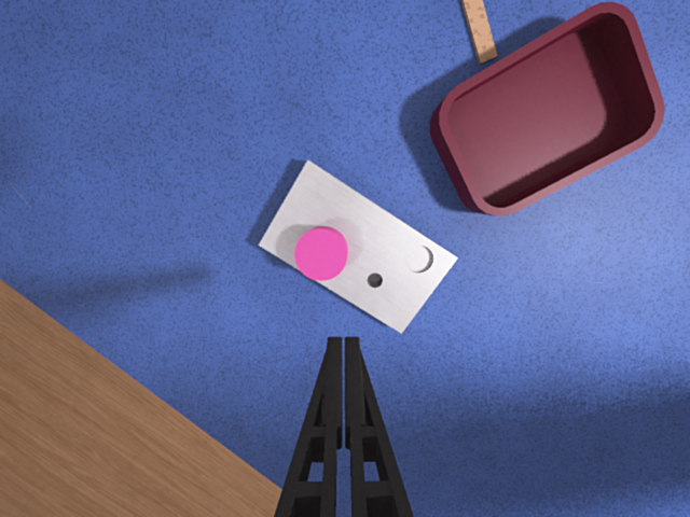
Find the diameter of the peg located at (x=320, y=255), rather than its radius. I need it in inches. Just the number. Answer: 1.4
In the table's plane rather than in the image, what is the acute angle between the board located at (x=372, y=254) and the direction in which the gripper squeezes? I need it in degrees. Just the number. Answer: 33
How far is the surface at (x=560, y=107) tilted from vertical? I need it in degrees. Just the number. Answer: 90
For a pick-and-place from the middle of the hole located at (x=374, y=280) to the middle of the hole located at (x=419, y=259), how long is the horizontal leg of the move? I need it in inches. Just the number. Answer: 1.4
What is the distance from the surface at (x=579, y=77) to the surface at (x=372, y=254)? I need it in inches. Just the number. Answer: 6.8
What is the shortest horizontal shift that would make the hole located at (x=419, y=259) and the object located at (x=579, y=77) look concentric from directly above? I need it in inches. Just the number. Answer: 4.5
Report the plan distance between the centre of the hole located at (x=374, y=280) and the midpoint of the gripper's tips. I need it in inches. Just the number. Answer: 0.7
